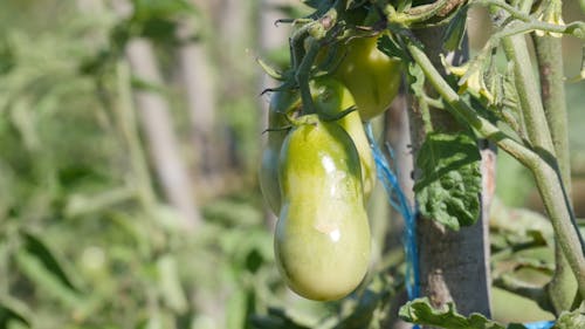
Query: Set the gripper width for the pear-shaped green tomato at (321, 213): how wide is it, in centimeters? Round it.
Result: 4
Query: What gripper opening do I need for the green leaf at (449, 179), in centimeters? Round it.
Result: 3
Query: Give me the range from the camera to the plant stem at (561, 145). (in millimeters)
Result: 715
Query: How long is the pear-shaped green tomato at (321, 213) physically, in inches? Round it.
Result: 3
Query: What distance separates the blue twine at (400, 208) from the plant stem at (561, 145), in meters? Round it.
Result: 0.11
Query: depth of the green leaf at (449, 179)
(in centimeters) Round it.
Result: 70
